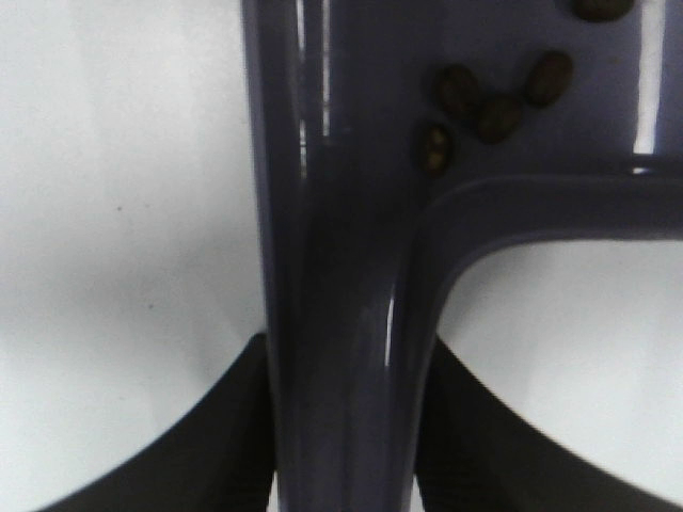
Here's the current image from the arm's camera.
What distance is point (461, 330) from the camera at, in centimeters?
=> 15.0cm
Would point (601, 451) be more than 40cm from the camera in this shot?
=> No
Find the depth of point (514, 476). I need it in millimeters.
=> 66mm
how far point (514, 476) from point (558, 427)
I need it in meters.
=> 0.116m
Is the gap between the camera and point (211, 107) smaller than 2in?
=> No
